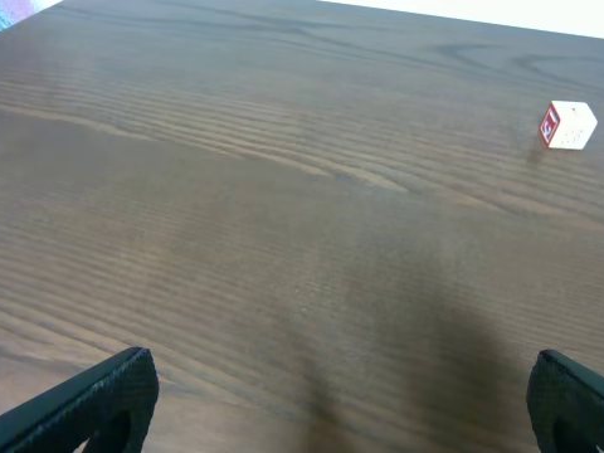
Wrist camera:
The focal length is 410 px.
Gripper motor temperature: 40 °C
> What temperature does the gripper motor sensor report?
40 °C
> is the pale cube located at (568, 126) further away than 10 cm from cam
Reply YES or NO.
YES
> Estimate, in the real 3D scene, the distance from the pale cube located at (568, 126) to the spot at pixel (269, 23).
36.7 cm
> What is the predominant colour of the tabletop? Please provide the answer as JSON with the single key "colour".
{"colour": "brown"}
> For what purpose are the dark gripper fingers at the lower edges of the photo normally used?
They are normally used to grasp and hold objects.
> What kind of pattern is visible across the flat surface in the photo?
Wood grain
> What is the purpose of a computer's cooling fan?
A cooling fan moves air through the computer to prevent its components from overheating.
